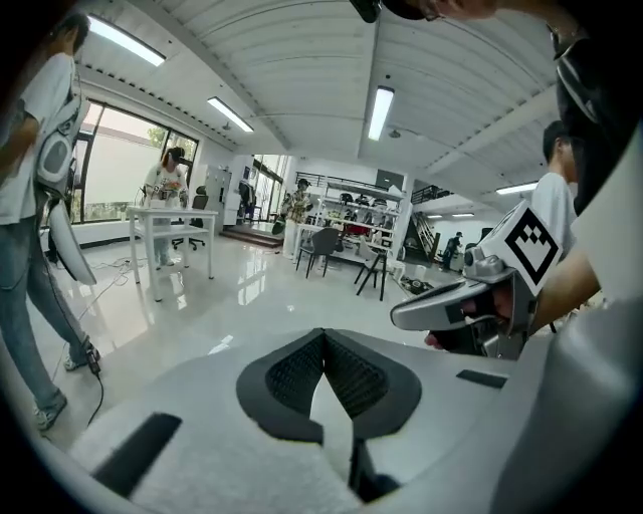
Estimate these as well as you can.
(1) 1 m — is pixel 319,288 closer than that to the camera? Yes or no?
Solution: No
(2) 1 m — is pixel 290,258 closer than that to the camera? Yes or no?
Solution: No
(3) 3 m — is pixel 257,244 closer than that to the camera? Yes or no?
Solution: No
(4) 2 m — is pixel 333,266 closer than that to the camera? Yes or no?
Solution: No
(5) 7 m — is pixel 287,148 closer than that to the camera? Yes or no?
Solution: Yes
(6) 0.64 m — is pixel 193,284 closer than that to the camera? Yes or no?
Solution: No
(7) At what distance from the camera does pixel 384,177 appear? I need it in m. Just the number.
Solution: 4.63
